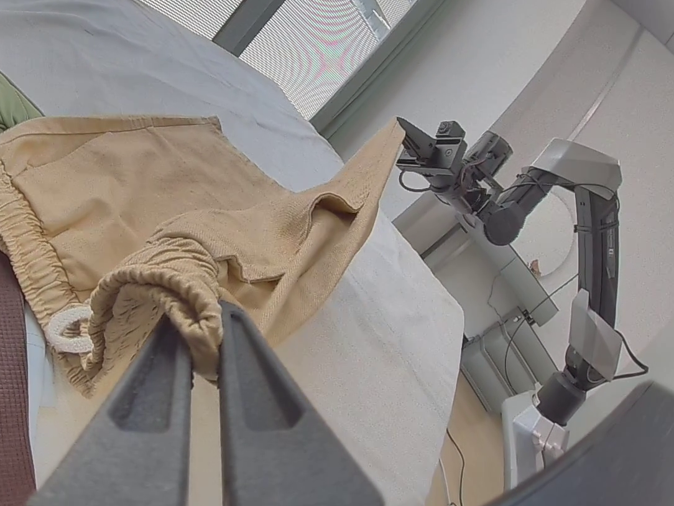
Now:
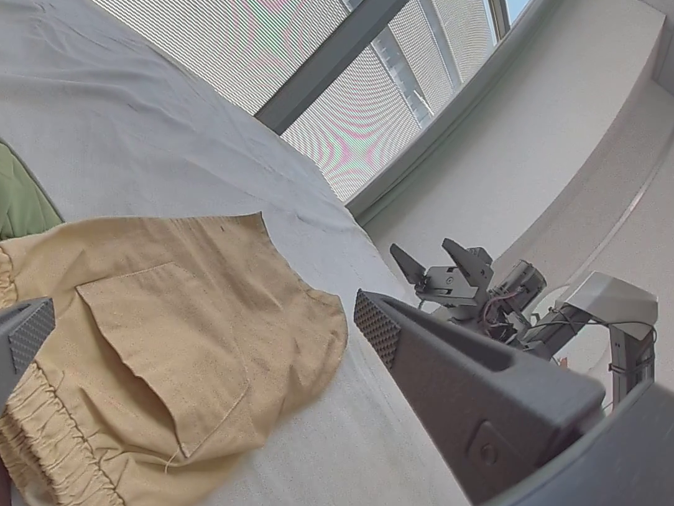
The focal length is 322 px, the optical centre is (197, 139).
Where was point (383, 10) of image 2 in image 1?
out of view
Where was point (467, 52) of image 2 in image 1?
out of view
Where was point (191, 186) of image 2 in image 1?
[152, 94]
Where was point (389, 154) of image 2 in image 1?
[347, 68]
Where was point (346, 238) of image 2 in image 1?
[306, 144]
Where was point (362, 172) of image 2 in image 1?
[321, 88]
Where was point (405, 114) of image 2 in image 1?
[362, 25]
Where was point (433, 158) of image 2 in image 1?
[389, 70]
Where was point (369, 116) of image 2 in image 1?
[323, 32]
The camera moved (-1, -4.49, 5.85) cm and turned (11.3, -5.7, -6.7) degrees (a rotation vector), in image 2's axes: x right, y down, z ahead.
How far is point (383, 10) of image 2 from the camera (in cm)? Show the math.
Same point in image 1: out of view, so can't triangulate
Estimated depth ≈ 129.2 cm
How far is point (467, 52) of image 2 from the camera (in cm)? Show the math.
Same point in image 1: out of view, so can't triangulate
Estimated depth ≈ 164.7 cm
